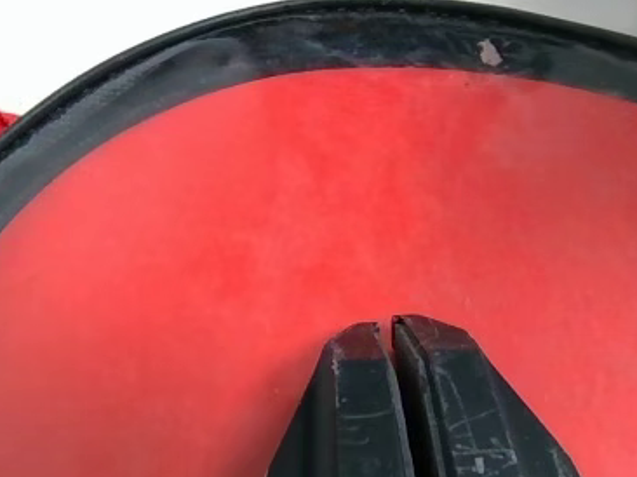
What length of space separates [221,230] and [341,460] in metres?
0.064

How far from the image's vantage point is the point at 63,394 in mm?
101

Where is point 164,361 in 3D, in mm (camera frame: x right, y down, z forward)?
(-24, 19, 106)

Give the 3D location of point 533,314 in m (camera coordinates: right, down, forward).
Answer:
(0.036, 0.013, 0.113)

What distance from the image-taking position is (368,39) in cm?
15.0

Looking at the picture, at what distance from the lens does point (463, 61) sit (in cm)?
14.7

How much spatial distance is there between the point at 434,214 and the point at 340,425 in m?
0.062

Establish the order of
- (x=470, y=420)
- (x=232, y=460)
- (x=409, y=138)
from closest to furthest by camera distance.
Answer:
(x=470, y=420) < (x=232, y=460) < (x=409, y=138)

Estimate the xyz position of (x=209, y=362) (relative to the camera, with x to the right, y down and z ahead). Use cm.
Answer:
(-1.7, 1.9, 10.7)

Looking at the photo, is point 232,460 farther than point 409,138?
No

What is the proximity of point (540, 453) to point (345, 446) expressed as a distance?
1.9 cm

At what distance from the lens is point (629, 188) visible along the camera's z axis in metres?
0.129

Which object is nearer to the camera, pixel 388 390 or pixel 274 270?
pixel 388 390

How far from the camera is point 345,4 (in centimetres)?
15.3

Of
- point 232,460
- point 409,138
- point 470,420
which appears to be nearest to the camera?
point 470,420

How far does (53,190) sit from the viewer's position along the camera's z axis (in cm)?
12.2

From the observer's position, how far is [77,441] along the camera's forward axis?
0.097 metres

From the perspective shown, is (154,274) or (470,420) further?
(154,274)

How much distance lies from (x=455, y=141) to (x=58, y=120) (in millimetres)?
75

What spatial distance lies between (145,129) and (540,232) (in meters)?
0.076

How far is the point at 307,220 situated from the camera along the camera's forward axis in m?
0.124

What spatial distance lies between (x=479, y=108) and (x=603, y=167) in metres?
0.027

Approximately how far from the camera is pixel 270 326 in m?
0.111
